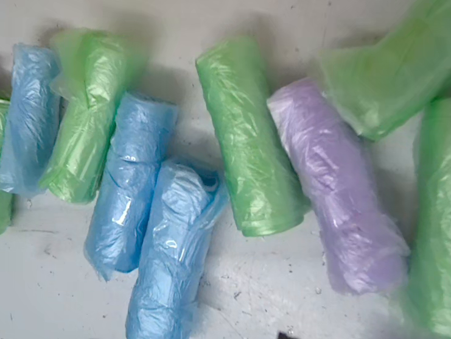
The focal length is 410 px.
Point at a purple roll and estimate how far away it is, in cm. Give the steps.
Position in the image: (364, 245)
Edges: (308, 197), (373, 174)
Size in pixels = sqrt((373 - 308)^2 + (197 - 174)^2) = 69 px
Actual size: about 3.3 cm
Depth = focal length * actual size / size in pixels = 410 * 3.3 / 69 = 19.6 cm
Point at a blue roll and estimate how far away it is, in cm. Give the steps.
Position in the image: (190, 202)
Edges: (141, 252), (203, 266)
Size in pixels = sqrt((203 - 141)^2 + (266 - 252)^2) = 64 px
Actual size: about 3.9 cm
Depth = focal length * actual size / size in pixels = 410 * 3.9 / 64 = 25.0 cm
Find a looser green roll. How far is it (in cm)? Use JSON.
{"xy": [271, 204], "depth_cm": 21.9}
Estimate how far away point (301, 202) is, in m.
0.22
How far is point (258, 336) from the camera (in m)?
0.26
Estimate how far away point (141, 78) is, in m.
0.29
